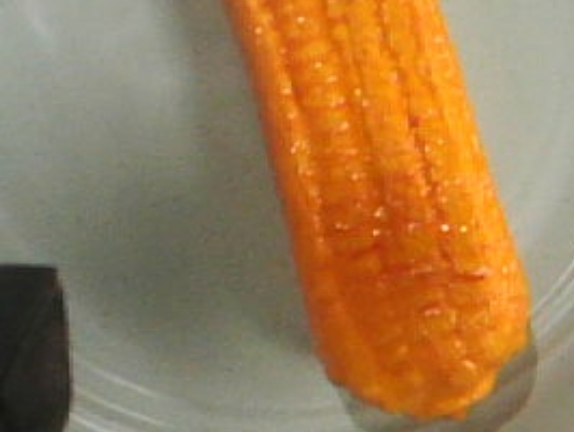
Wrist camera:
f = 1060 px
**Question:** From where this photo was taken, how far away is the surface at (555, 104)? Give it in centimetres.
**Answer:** About 22.4 centimetres

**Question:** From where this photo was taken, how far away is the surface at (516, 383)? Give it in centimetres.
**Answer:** About 21.3 centimetres

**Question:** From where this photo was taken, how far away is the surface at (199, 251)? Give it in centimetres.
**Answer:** About 21.9 centimetres

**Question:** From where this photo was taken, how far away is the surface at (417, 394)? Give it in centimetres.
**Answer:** About 18.4 centimetres

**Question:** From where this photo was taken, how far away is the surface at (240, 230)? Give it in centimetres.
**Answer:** About 21.9 centimetres

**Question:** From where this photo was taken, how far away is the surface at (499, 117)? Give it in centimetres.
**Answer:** About 22.3 centimetres

